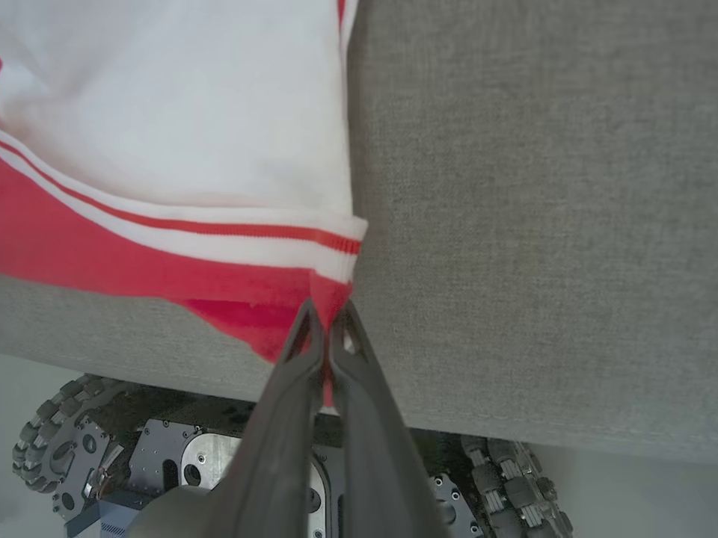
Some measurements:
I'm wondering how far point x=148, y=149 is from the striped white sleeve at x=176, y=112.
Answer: 1.7 centimetres.
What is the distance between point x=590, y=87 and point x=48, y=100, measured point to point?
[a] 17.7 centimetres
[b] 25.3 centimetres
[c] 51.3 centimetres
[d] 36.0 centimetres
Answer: [a]
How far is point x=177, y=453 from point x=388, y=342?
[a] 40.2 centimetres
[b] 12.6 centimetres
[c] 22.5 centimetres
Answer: [a]
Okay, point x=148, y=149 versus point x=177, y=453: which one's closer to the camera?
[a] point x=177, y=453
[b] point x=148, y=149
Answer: [b]
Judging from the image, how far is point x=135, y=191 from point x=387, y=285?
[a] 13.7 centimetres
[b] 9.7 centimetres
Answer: [b]
